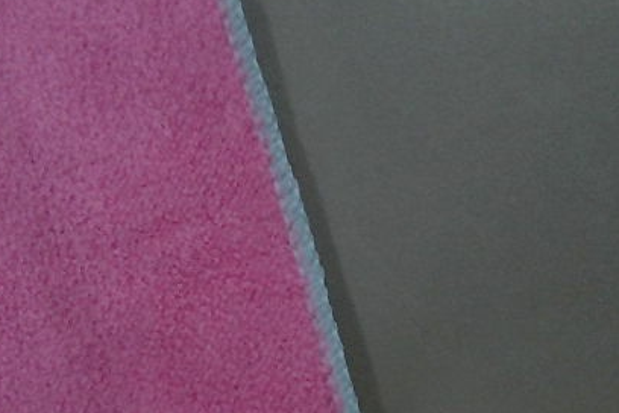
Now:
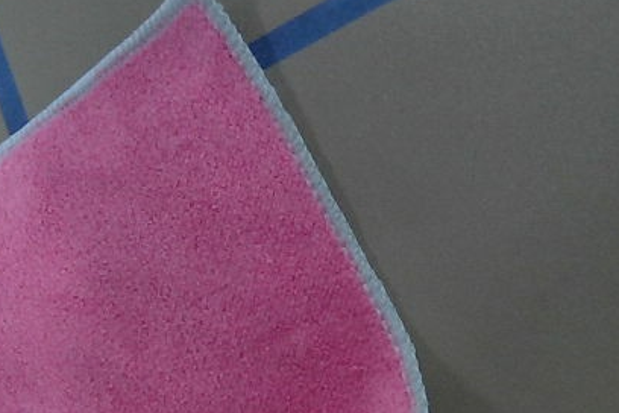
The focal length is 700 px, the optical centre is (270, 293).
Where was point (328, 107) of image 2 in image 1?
out of view
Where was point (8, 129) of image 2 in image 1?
out of view
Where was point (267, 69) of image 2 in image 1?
out of view
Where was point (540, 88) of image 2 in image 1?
out of view
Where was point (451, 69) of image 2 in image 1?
out of view
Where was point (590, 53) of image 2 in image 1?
out of view
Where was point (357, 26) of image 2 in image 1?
out of view
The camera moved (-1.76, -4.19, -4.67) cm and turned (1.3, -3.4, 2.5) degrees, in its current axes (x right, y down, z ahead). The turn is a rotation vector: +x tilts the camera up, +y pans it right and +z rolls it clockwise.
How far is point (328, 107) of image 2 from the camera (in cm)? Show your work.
In image 1: out of view, so can't triangulate
Depth by eye ~ 21.8 cm
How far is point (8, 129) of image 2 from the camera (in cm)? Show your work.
In image 1: out of view, so can't triangulate
Depth by eye ~ 26.4 cm
